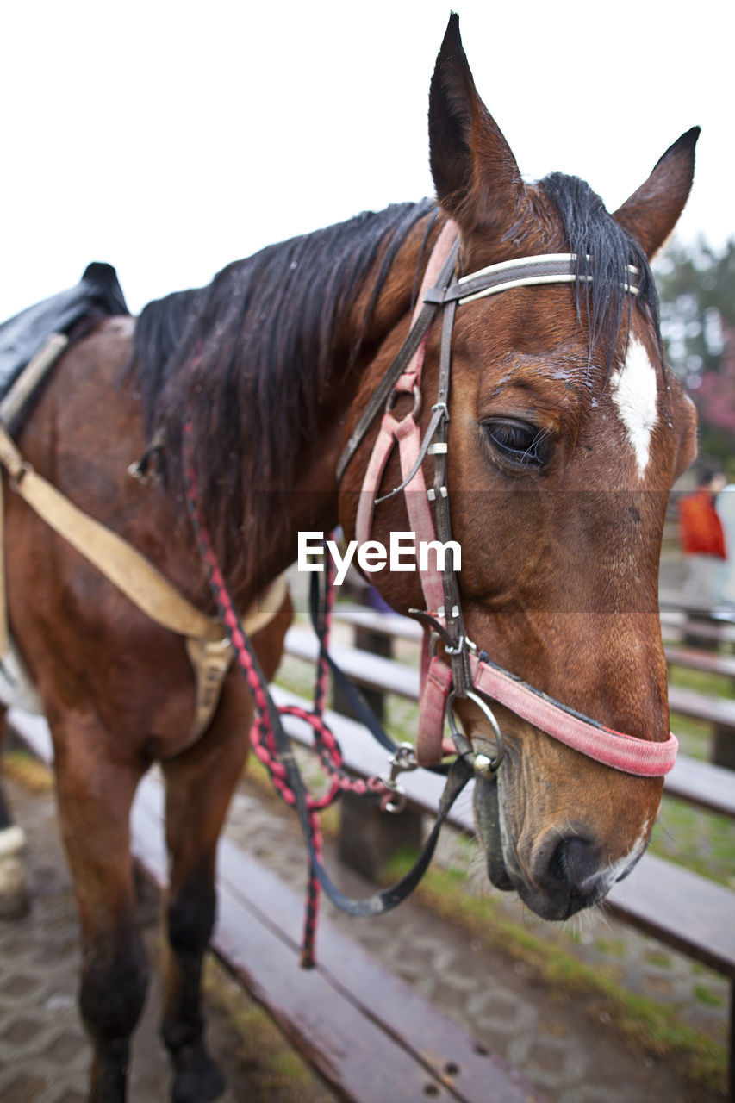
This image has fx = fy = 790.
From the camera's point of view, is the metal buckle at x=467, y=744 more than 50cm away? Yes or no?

yes

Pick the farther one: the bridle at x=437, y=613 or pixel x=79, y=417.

pixel x=79, y=417

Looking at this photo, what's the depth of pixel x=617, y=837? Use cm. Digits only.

56.3

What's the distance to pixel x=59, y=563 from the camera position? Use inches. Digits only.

35.7

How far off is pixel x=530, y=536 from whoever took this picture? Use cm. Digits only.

58.8

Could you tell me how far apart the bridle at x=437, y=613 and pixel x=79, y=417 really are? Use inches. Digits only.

21.8

